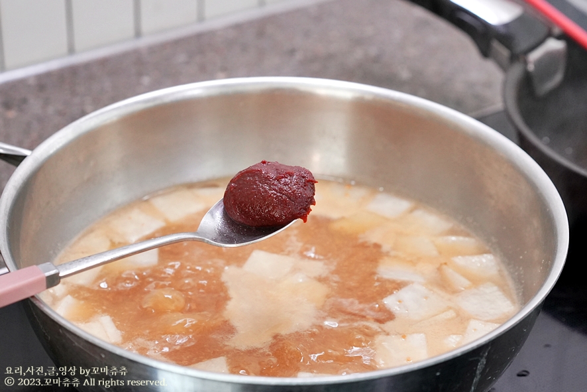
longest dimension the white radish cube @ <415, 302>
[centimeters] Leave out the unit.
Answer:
3.0
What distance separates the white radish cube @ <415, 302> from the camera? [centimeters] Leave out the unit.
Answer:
48.3
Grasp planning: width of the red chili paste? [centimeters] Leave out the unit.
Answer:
4.0
